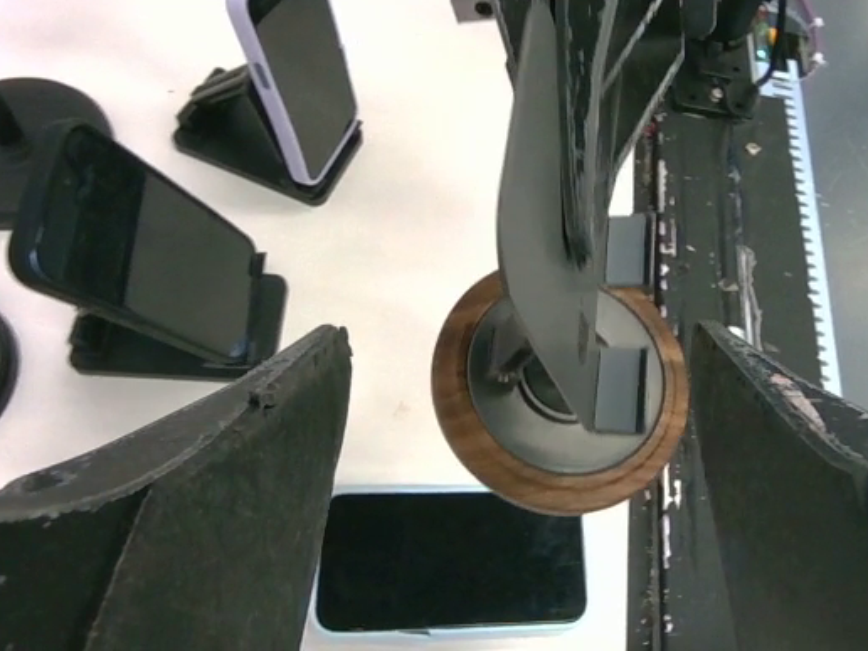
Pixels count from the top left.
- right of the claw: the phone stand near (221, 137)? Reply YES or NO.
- NO
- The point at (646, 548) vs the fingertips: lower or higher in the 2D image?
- In the 2D image, the point at (646, 548) appears lower than the fingertips.
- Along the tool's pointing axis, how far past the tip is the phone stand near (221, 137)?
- The phone stand near (221, 137): 294 millimetres.
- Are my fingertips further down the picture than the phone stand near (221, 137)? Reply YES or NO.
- YES.
